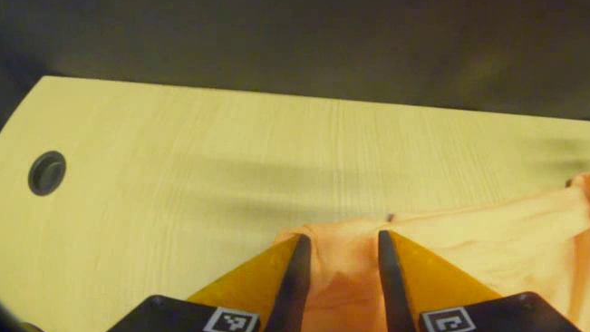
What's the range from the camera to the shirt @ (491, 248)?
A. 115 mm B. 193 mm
B

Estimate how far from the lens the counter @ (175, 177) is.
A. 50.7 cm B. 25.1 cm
B

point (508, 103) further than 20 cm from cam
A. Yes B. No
A

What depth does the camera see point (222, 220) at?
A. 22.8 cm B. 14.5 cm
A

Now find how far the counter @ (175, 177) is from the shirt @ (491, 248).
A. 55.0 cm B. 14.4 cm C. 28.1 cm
C

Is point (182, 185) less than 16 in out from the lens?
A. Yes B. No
A

